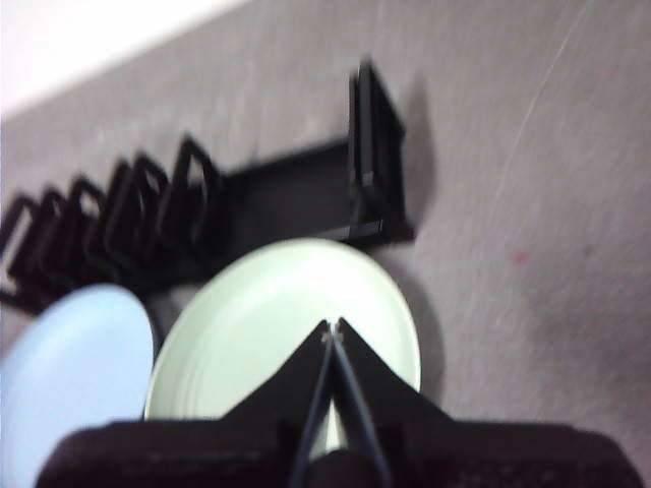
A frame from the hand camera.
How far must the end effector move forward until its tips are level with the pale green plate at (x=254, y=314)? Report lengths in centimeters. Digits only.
20.1
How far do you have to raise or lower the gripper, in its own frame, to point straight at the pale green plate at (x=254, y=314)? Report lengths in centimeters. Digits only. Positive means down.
11.1
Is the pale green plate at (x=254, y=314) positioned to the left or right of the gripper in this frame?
left
